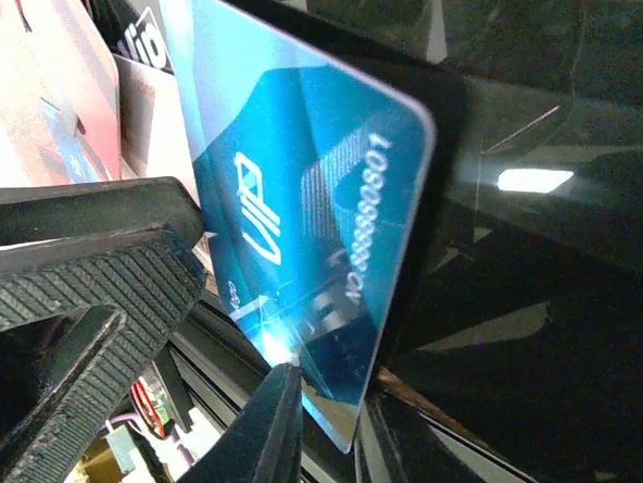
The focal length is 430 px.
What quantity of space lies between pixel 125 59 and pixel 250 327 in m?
0.072

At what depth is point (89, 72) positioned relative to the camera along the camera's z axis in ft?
0.397

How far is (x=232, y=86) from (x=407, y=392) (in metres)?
0.057

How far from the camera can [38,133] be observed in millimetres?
261

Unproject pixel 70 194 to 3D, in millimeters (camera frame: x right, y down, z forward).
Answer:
(-55, -10, 92)

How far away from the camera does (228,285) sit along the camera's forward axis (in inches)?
4.16

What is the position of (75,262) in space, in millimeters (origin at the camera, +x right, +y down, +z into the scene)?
(-40, 3, 69)

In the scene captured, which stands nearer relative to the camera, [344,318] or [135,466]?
[344,318]

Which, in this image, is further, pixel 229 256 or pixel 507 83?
pixel 229 256

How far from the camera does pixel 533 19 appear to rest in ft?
0.107

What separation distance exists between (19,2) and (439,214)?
186mm

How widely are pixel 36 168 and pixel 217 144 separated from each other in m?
0.364

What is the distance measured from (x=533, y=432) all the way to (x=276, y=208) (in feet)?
0.157

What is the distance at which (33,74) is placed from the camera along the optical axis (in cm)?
19.5

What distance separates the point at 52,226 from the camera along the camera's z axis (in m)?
0.090

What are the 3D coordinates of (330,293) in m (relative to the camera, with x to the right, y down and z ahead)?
(0.002, 0.008, 0.069)

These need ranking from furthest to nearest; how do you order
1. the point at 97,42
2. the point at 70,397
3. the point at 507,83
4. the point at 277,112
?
1. the point at 97,42
2. the point at 70,397
3. the point at 277,112
4. the point at 507,83

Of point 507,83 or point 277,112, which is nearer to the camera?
point 507,83

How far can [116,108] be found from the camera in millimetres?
114

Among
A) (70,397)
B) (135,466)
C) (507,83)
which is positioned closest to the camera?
(507,83)

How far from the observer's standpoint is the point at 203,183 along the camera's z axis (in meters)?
0.089

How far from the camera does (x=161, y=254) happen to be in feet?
0.245
